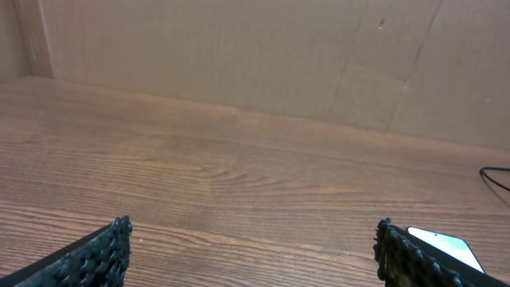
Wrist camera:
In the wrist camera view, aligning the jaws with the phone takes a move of 245 millimetres to the right and 183 millimetres down.
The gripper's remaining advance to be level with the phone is 165 millimetres.
